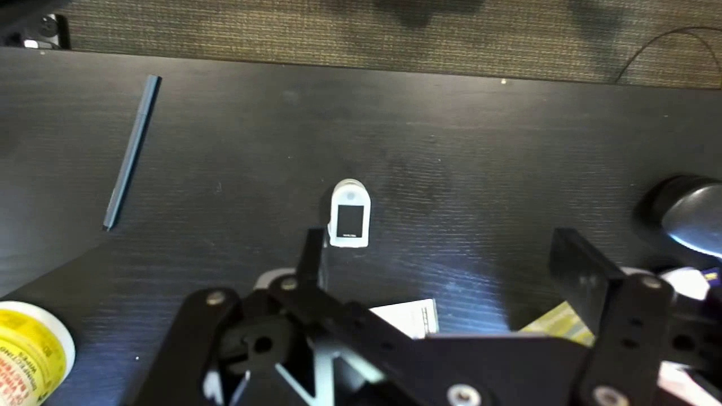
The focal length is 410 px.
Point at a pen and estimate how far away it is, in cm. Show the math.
Position in the image: (132, 152)
Endpoints: (108, 231), (155, 75)
Apparent size = sqrt((155 - 108)**2 + (231 - 75)**2) = 163 px
Physical size ~ 15.8 cm
Depth = focal length * physical size / apparent size = 410 * 15.8 / 163 = 39.7 cm
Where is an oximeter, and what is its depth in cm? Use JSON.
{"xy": [350, 214], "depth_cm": 37.4}
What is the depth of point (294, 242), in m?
0.42
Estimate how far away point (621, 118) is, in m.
0.41
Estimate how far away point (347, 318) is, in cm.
9.3
